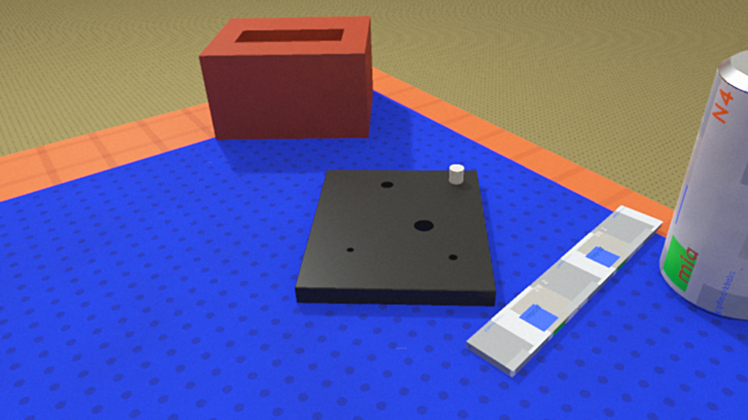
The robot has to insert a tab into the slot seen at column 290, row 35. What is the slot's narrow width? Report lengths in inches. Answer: About 1.3 inches
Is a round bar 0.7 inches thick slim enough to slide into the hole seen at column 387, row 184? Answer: No
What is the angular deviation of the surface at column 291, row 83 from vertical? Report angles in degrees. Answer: About 0°
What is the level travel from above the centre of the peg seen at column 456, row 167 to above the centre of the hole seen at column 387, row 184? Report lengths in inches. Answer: About 1.9 inches
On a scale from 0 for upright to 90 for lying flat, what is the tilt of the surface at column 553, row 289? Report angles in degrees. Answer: About 90°
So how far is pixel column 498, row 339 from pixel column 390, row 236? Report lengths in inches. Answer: About 3.7 inches
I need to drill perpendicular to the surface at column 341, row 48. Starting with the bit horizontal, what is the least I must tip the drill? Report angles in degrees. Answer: About 89°
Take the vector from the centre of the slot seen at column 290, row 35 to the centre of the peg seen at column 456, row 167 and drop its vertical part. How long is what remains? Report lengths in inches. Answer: About 7.3 inches
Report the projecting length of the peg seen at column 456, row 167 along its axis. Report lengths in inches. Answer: About 0.4 inches
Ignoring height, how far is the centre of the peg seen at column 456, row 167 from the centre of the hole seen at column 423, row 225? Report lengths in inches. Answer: About 2.3 inches
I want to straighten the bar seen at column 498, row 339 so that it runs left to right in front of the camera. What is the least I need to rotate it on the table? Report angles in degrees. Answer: About 45°
